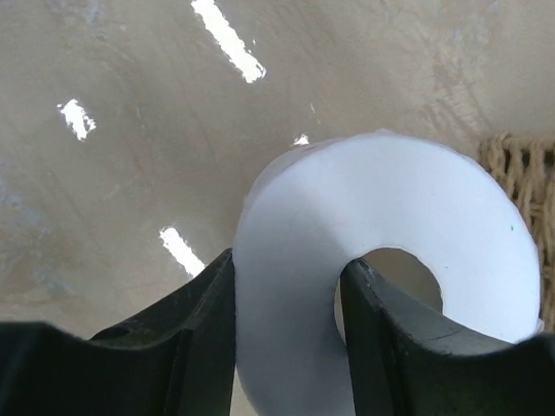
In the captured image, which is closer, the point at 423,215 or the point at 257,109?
the point at 423,215

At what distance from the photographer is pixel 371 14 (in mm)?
249

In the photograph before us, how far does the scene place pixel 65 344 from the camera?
1.59 inches

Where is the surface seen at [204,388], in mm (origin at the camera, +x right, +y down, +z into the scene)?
(-15, 36, 81)

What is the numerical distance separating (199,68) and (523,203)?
208 mm

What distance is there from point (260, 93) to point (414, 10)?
0.368ft

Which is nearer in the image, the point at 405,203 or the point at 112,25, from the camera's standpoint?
the point at 405,203

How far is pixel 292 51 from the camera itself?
0.814 feet

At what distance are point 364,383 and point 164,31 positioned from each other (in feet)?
0.740

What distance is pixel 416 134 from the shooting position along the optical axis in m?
0.261

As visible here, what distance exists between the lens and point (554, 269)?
0.210m

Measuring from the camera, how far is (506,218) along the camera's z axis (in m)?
0.126

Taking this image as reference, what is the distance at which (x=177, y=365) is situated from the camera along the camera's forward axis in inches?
2.58

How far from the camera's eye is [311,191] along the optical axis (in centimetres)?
12.4

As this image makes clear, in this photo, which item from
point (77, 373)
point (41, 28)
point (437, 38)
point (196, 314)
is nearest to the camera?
point (77, 373)

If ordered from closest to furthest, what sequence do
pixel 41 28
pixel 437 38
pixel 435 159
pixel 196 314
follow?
1. pixel 196 314
2. pixel 435 159
3. pixel 41 28
4. pixel 437 38

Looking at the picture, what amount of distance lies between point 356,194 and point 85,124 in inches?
7.39

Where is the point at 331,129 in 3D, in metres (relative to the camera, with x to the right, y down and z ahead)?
(0.035, -0.050, 0.256)

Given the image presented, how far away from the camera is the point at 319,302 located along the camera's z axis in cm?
12.8

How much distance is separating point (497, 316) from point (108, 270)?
0.716 ft

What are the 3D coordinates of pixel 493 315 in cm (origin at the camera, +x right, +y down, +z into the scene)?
(7.1, 3.6, 12.9)

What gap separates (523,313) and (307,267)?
74mm

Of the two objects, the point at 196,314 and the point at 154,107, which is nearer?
the point at 196,314
